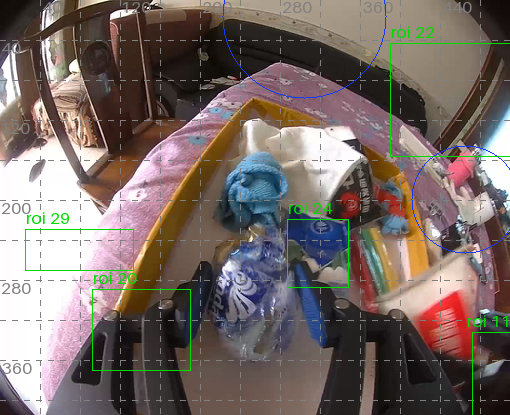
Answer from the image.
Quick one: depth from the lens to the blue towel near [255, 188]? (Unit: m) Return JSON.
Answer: {"estimate_m": 0.131}
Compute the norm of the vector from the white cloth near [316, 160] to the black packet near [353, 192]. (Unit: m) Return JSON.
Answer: {"estimate_m": 0.047}
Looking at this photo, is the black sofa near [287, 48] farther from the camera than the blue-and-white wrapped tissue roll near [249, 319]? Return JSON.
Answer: {"estimate": true}
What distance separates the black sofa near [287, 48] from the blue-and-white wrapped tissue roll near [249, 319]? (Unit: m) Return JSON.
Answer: {"estimate_m": 1.517}
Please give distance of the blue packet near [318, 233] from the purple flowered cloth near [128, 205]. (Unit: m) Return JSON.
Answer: {"estimate_m": 0.155}
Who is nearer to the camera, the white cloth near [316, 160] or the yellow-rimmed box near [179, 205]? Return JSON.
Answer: {"estimate": "yellow-rimmed box"}
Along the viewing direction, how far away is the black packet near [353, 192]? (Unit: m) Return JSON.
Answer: {"estimate_m": 0.166}
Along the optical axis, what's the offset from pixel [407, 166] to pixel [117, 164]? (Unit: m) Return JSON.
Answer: {"estimate_m": 0.166}
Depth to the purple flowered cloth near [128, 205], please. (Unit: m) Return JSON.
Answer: {"estimate_m": 0.139}
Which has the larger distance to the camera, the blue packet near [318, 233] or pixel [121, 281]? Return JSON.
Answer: {"estimate": "blue packet near [318, 233]"}
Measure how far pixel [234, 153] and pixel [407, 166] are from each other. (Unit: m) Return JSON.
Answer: {"estimate_m": 0.382}
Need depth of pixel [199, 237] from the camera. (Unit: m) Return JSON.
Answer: {"estimate_m": 0.139}
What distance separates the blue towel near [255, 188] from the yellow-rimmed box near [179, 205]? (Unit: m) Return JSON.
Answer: {"estimate_m": 0.051}
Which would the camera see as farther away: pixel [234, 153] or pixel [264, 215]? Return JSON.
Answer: {"estimate": "pixel [234, 153]"}
